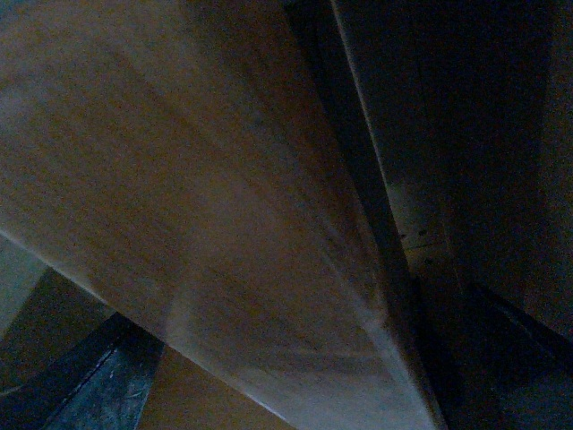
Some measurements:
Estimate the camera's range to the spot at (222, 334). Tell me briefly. Estimated at 7.6 cm.
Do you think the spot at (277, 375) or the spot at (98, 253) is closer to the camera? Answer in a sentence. The spot at (98, 253) sits closer.
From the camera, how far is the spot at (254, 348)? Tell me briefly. Close to 7.7 cm.
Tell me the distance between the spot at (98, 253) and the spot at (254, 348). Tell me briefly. Somewhere around 3.7 cm.
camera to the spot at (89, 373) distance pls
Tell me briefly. Roughly 6.9 cm from the viewpoint.
